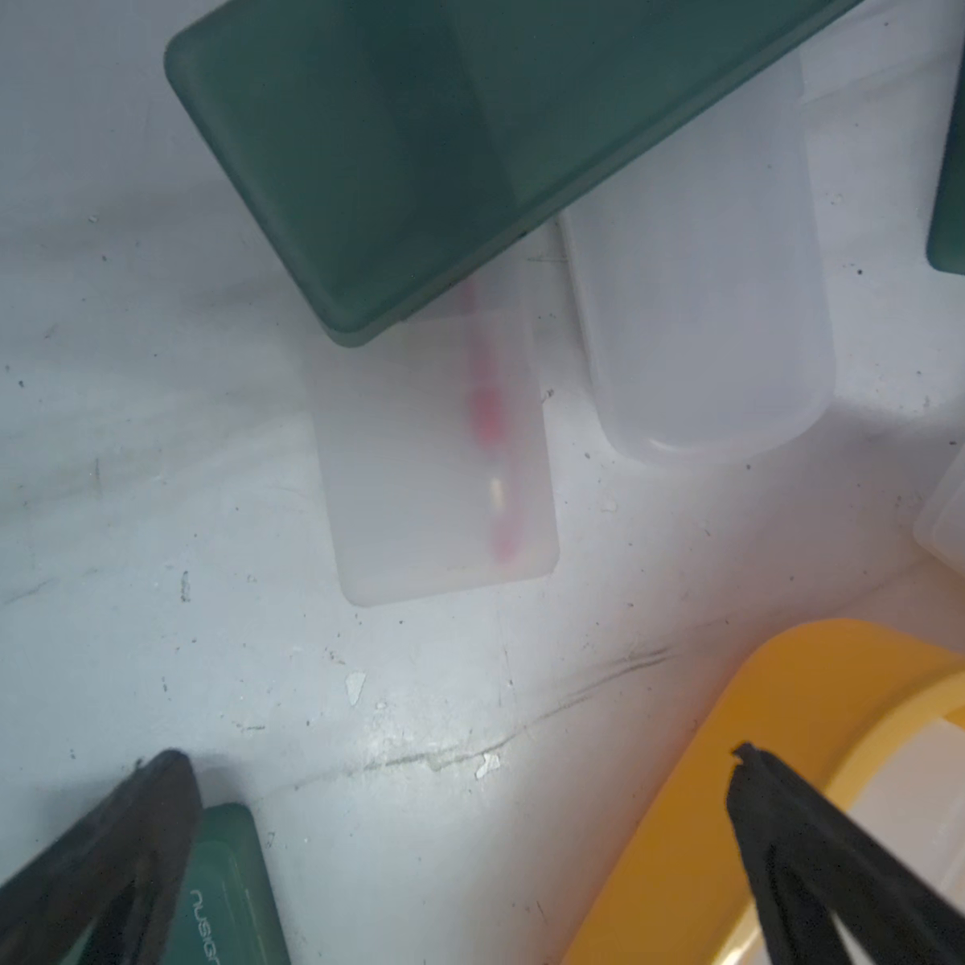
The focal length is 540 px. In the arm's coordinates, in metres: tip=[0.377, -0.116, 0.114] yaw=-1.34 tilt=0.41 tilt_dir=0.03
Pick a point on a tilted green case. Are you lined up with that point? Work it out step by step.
Tilted green case: pixel (465, 151)
Where the gripper would land: (452, 611)
Error right in the picture ≈ 0.002 m
Error up in the picture ≈ 0.119 m
Picture right, in the arm's axes = (cos(yaw), sin(yaw)) = (cos(-1.34), sin(-1.34)) = (0.229, -0.973)
Picture up, in the arm's axes = (-sin(yaw), cos(yaw)) = (0.973, 0.229)
Move = error right × picture right + error up × picture up = 0.002 × (0.229, -0.973) + 0.119 × (0.973, 0.229) = (0.116, 0.025) m
Goal = tip + move = (0.377, -0.116) + (0.116, 0.025) = (0.493, -0.091) m
Length of the move = √(0.116² + 0.025²) = 0.119 m
Lined up (within 0.02 m)? 0.119 ≥ 0.02, so no
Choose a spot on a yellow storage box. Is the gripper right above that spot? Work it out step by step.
Yellow storage box: pixel (798, 670)
Where the gripper would land: (452, 611)
Error right in the picture ≈ 0.101 m
Error up in the picture ≈ -0.008 m
Picture right, in the arm's axes = (cos(yaw), sin(yaw)) = (cos(-1.34), sin(-1.34)) = (0.229, -0.973)
Picture up, in the arm's axes = (-sin(yaw), cos(yaw)) = (0.973, 0.229)
Move = error right × picture right + error up × picture up = 0.101 × (0.229, -0.973) + (-0.008) × (0.973, 0.229) = (0.015, -0.100) m
Goal = tip + move = (0.377, -0.116) + (0.015, -0.100) = (0.392, -0.216) m
Length of the move = √(0.015² + (-0.100)²) = 0.101 m
Lined up (within 0.02 m)? 0.101 ≥ 0.02, so no
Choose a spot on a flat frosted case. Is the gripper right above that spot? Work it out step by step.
Flat frosted case: pixel (437, 469)
Where the gripper would land: (452, 611)
Error right in the picture ≈ -0.005 m
Error up in the picture ≈ 0.046 m
Picture right, in the arm's axes = (cos(yaw), sin(yaw)) = (cos(-1.34), sin(-1.34)) = (0.229, -0.973)
Picture up, in the arm's axes = (-sin(yaw), cos(yaw)) = (0.973, 0.229)
Move = error right × picture right + error up × picture up = -0.005 × (0.229, -0.973) + 0.046 × (0.973, 0.229) = (0.044, 0.015) m
Goal = tip + move = (0.377, -0.116) + (0.044, 0.015) = (0.421, -0.101) m
Length of the move = √(0.044² + 0.015²) = 0.046 m
Lined up (within 0.02 m)? 0.046 ≥ 0.02, so no
